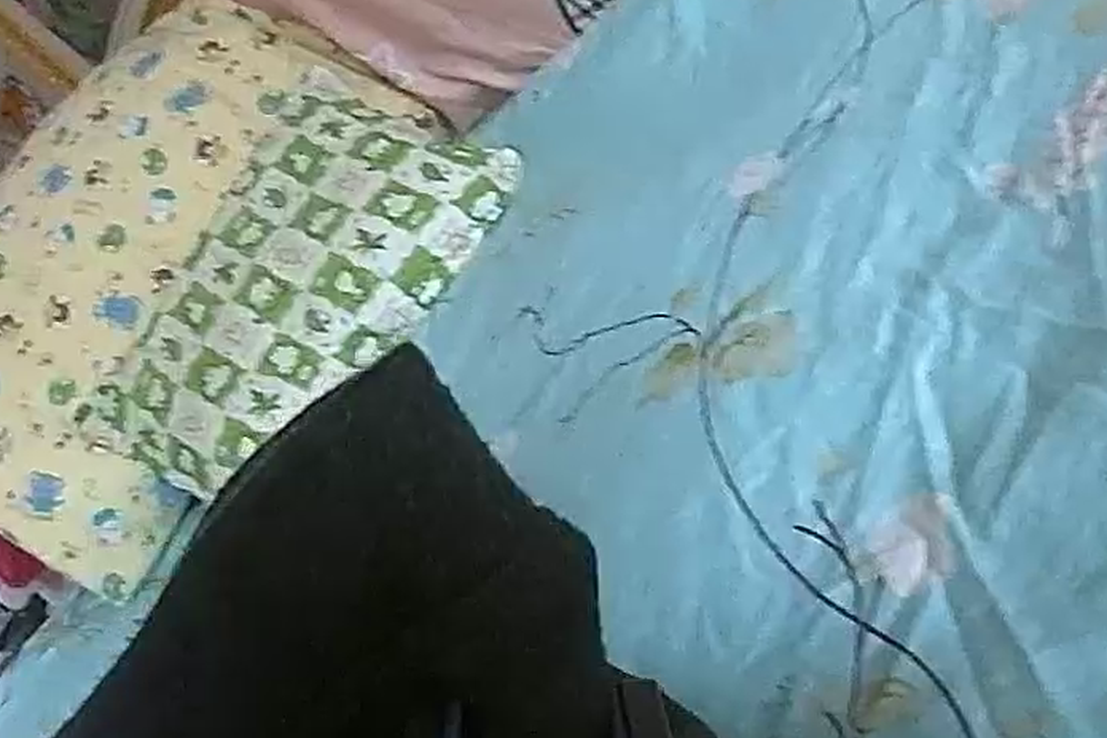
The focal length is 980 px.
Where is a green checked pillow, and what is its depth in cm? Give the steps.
Location: (346, 225)
Endpoints: (194, 493), (399, 130)
Size in pixels = sqrt((399 - 194)^2 + (493 - 130)^2) = 417 px
Actual size ≈ 32.5 cm
Distance = focal length * actual size / size in pixels = 980 * 32.5 / 417 = 76.4 cm
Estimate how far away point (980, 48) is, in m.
0.325
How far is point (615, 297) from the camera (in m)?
0.455
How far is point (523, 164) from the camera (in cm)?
71.5
